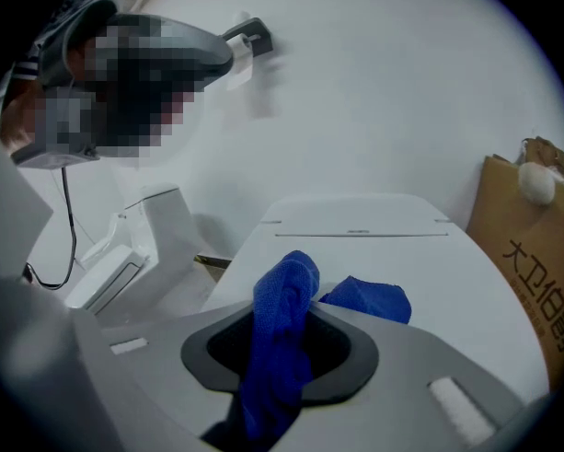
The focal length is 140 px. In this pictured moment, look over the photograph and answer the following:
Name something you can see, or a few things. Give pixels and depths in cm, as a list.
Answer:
- lid (374,239): 18.4 cm
- cloth (282,332): 7.8 cm

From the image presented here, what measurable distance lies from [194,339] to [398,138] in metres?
0.593

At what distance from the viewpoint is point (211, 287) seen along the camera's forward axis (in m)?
0.698

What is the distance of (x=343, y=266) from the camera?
154 mm

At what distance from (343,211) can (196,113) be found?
744 millimetres

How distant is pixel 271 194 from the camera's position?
564 millimetres

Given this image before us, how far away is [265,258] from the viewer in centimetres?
19.2

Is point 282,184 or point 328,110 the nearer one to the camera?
point 328,110

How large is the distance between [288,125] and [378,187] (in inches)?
14.80

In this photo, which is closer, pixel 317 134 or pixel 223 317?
pixel 223 317

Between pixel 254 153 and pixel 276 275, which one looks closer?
pixel 276 275

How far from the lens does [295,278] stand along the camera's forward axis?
9.3 cm

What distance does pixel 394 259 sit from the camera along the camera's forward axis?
5.70 inches

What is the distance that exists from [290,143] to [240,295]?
485 mm

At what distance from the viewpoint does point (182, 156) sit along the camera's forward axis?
616 millimetres

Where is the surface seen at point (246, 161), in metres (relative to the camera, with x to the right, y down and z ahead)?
(-0.146, -0.263, 0.528)

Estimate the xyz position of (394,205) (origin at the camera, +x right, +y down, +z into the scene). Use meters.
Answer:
(0.254, -0.047, 0.263)

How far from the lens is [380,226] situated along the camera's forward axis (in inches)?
8.16
